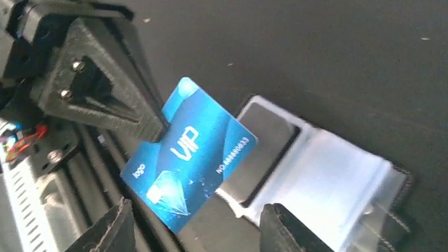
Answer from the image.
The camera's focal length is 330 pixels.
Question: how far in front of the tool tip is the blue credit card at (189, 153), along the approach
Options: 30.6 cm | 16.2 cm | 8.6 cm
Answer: 8.6 cm

